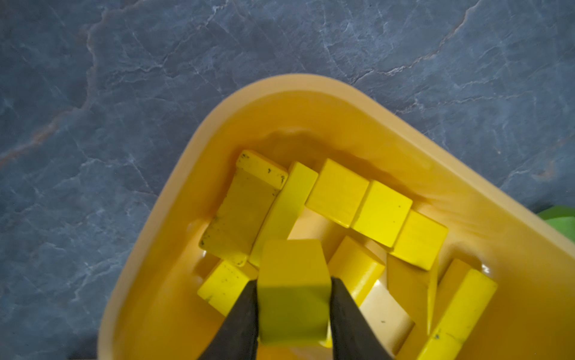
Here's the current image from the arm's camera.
Report the depth value at the yellow cube at (x=294, y=281). I need it in cm. -> 8.0
The small yellow block at (x=286, y=209): nearer than 6 centimetres to the end effector's fingertips? -> Yep
What left-right and up-down translation of the end effector aligns it with the yellow cube at (x=294, y=281), leaving depth alone, in cm? Count right and down as positive. -> +0.2, -1.7
